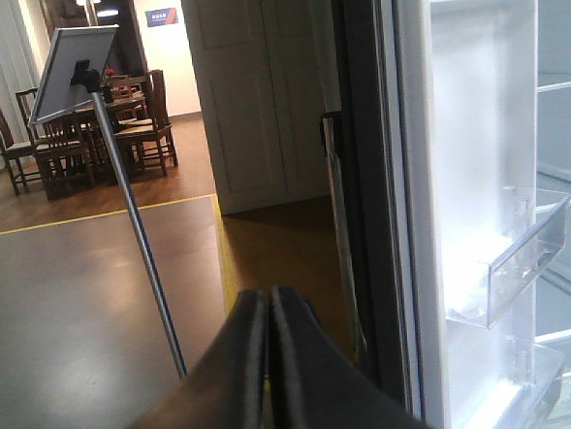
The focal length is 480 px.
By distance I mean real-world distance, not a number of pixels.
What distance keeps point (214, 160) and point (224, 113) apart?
323mm

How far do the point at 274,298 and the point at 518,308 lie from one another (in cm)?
81.7

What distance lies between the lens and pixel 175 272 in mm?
2545

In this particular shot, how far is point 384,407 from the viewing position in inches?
2.84

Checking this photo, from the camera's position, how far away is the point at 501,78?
2.313ft

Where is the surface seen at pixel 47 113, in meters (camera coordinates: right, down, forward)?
(-0.502, -0.214, 1.006)

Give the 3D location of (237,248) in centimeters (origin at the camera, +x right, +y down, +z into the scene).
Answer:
(-27.0, 19.3, 271.1)

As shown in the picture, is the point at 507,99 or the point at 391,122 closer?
the point at 391,122

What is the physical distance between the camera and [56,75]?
960mm

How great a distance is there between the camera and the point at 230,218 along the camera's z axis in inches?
125.25

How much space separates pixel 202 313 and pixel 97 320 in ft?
1.615

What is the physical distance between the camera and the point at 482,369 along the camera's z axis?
784 millimetres

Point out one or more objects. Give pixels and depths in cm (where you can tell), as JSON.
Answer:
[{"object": "sign board", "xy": [69, 59], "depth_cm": 98.0}, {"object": "table", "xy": [84, 115]}]

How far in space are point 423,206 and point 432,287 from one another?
10.0 cm

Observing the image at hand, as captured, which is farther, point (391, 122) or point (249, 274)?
point (249, 274)

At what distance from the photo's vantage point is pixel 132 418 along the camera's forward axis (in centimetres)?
154.9

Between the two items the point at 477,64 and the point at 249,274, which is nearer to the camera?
the point at 477,64

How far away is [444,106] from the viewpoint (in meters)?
0.602
